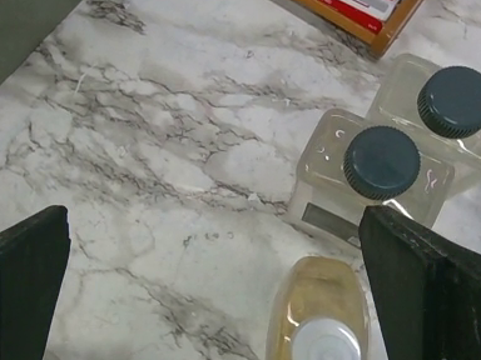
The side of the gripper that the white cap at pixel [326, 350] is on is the right.
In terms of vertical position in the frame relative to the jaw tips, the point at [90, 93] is further up.
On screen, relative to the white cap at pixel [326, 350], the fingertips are higher.
